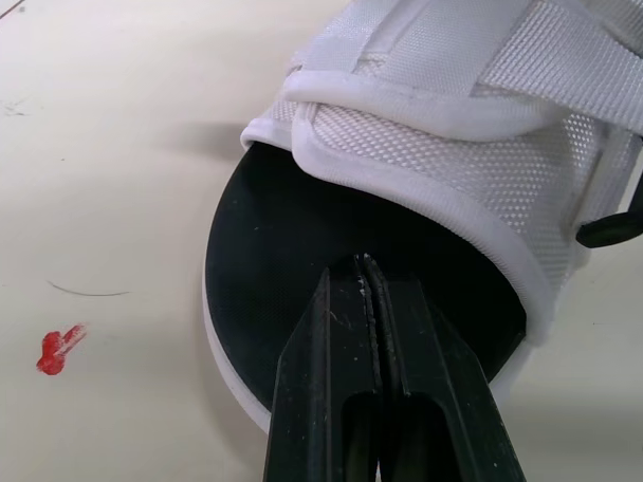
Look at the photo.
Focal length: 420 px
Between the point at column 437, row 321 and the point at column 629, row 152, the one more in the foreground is the point at column 437, row 321.
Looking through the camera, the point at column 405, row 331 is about 65mm away.
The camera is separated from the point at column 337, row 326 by 66mm.
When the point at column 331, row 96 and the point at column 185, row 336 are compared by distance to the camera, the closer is the point at column 331, row 96.
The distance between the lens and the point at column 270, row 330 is 98mm.
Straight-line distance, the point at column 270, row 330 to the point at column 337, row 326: 36mm.
